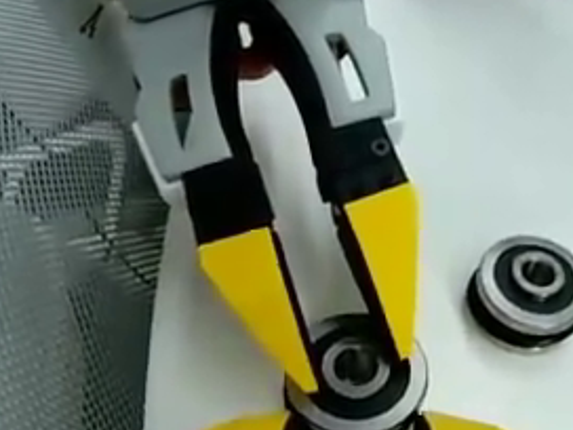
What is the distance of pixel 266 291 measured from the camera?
11.9 centimetres

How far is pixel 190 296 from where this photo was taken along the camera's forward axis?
6.71 inches

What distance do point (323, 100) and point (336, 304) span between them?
73 mm

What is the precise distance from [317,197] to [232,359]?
8.3cm

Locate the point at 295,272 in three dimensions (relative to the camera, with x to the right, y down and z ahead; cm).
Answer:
(0.3, 2.2, 17.1)

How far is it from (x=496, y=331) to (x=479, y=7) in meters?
0.351

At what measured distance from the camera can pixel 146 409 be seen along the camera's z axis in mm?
140

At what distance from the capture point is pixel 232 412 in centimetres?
13.5

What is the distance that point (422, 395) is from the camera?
0.382ft

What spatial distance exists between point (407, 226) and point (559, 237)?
87 mm

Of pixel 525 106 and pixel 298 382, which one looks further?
pixel 525 106

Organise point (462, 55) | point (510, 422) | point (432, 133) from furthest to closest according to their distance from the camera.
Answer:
point (462, 55), point (432, 133), point (510, 422)

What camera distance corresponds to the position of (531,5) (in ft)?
1.209

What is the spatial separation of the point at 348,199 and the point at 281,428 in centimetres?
6.3

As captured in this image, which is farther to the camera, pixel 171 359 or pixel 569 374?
pixel 171 359

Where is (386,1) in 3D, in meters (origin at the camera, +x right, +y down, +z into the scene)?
(0.091, -0.206, 0.387)

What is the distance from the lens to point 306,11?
5.02 inches

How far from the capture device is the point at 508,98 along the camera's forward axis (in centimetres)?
23.8

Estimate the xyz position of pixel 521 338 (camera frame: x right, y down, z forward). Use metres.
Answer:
(0.074, 0.041, 0.126)

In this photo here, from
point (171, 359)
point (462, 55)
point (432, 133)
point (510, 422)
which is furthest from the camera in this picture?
point (462, 55)

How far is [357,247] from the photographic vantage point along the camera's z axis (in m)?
0.124

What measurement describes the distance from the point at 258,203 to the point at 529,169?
0.143 metres

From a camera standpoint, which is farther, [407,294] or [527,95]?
[527,95]
